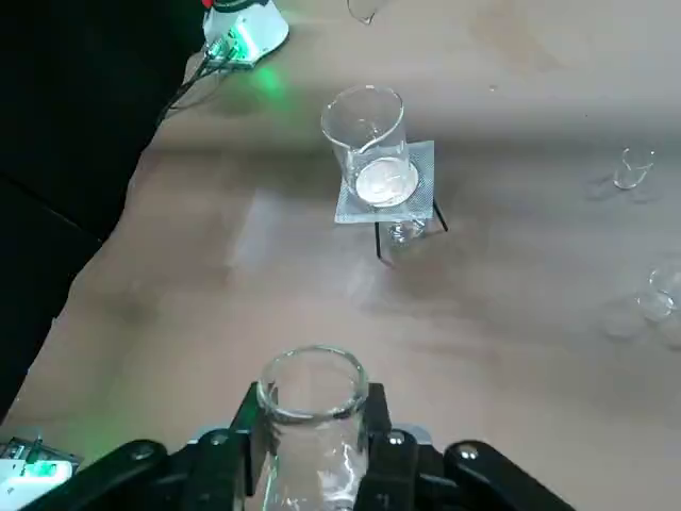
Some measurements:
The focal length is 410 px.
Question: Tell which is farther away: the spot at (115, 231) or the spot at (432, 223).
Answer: the spot at (115, 231)

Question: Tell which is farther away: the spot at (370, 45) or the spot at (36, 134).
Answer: the spot at (370, 45)

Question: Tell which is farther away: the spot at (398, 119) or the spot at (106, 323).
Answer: the spot at (106, 323)

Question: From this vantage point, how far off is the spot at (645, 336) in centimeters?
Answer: around 49.3cm

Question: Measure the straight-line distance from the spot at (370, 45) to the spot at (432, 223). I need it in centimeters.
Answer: around 48.5cm

